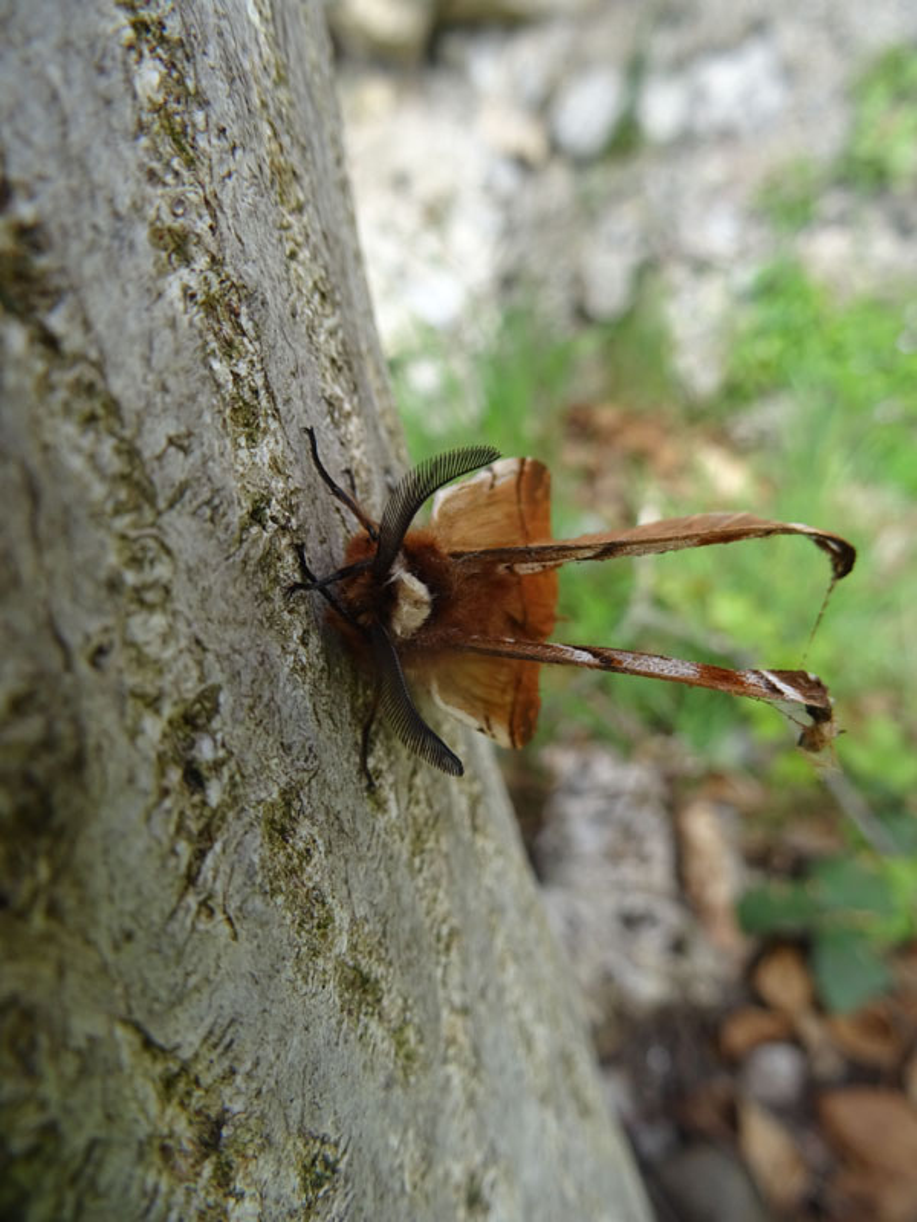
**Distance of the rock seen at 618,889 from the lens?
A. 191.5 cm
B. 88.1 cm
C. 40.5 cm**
C. 40.5 cm

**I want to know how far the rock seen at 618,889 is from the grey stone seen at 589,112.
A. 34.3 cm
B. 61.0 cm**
B. 61.0 cm

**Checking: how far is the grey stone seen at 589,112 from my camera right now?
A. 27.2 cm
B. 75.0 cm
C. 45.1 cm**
B. 75.0 cm

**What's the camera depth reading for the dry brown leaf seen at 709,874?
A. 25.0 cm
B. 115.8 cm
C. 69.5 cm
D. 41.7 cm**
D. 41.7 cm

